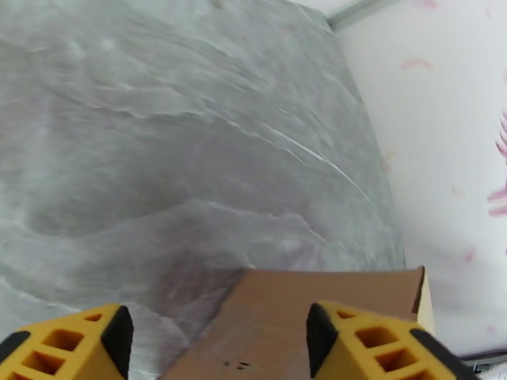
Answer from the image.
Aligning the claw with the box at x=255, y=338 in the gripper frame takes 0.9 inches to the right and 4.3 inches down.
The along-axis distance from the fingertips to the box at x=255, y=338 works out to 2.2 inches.
